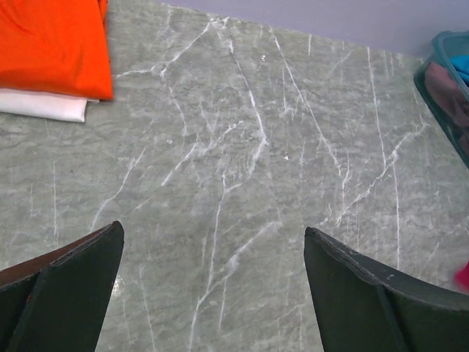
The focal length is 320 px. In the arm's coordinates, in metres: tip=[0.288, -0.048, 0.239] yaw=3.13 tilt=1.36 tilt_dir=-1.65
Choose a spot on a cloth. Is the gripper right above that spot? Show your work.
Cloth: at (36, 104)
Going straight down, the gripper lands at: (152, 299)
Gap right in the image ≈ -0.163 m
Gap up in the image ≈ 0.208 m
Image right, in the arm's axes = (cos(yaw), sin(yaw)) = (cos(3.13), sin(3.13)) = (-1.000, 0.012)
Image up, in the arm's axes = (-sin(yaw), cos(yaw)) = (-0.012, -1.000)
Move = gap right · image right + gap up · image up = -0.163 · (-1.000, 0.012) + 0.208 · (-0.012, -1.000) = (0.161, -0.210) m
New position = tip + move = (0.288, -0.048) + (0.161, -0.210) = (0.449, -0.258) m
Length of the move = √(0.161² + (-0.210)²) = 0.265 m
Lined up (within 0.02 m)? 0.265 ≥ 0.02, so no
